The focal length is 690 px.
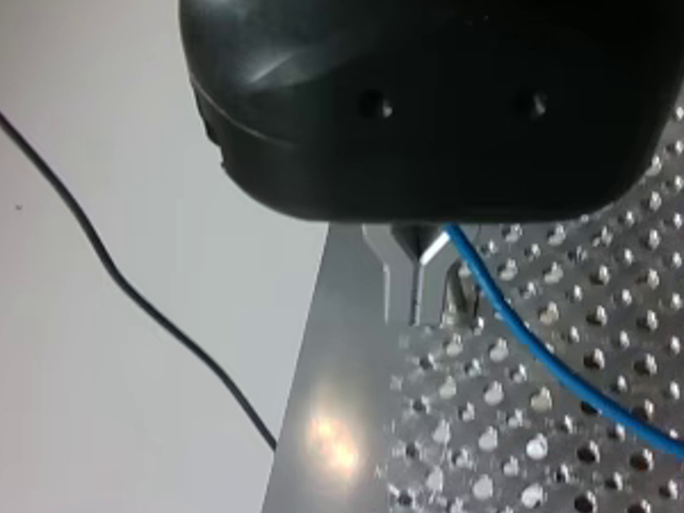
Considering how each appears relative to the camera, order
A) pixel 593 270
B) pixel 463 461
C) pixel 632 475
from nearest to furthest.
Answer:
pixel 632 475 < pixel 463 461 < pixel 593 270

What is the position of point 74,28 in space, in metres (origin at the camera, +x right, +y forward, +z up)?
(-0.462, 1.227, 0.393)

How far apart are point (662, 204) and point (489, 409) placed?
124 millimetres

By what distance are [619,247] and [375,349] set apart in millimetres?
120

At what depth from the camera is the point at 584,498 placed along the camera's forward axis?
27.0 cm

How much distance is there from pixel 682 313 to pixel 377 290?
13.4 cm

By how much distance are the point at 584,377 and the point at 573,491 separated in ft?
0.155

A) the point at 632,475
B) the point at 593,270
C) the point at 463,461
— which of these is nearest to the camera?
the point at 632,475

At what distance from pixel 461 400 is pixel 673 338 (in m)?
0.092

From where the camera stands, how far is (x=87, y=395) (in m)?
1.002

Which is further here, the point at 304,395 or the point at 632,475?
the point at 304,395

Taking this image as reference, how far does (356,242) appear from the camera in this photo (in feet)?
1.133

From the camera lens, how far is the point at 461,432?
0.956 ft

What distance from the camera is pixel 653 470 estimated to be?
0.266m

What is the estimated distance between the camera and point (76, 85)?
1.181m

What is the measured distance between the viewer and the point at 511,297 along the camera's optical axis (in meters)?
0.313

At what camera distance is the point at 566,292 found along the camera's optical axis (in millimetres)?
306

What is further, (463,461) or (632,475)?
(463,461)

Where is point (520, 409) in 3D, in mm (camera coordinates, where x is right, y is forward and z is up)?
(76, 290, -65)

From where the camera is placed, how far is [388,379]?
1.017 ft

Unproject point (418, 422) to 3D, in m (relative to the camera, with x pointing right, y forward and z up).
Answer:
(0.033, 0.298, -0.072)

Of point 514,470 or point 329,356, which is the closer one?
point 514,470

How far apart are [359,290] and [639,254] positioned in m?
0.128
